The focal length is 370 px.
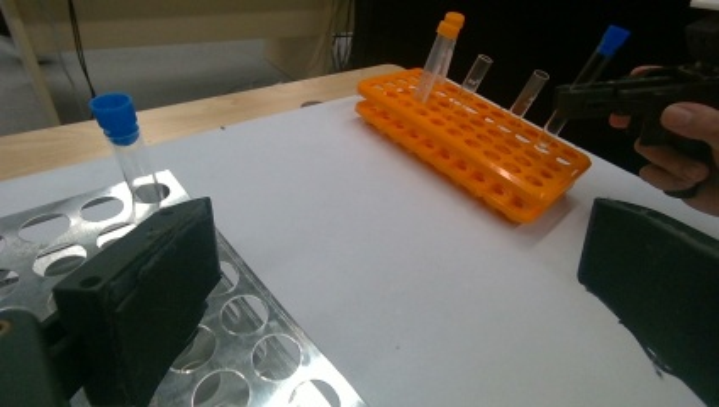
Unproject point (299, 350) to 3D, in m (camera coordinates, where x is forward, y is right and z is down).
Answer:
(0.145, -0.023, 0.059)

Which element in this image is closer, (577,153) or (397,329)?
(397,329)

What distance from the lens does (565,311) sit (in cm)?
28.2

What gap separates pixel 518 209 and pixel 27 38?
149.1 centimetres

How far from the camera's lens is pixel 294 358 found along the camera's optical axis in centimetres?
14.2

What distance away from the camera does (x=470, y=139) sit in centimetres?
36.3

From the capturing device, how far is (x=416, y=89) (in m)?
0.406

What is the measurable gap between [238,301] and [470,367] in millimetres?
157

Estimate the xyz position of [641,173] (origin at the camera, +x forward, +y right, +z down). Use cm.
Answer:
(34.1, 26.6, -2.7)

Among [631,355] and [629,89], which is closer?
[631,355]

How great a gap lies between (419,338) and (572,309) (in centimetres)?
13.4

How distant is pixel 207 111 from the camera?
1.453 feet

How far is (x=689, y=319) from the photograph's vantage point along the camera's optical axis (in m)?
0.068

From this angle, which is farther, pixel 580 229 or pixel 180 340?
pixel 580 229

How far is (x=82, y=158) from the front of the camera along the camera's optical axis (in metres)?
0.341

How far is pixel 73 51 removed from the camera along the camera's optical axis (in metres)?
1.209

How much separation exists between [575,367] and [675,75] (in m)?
0.259
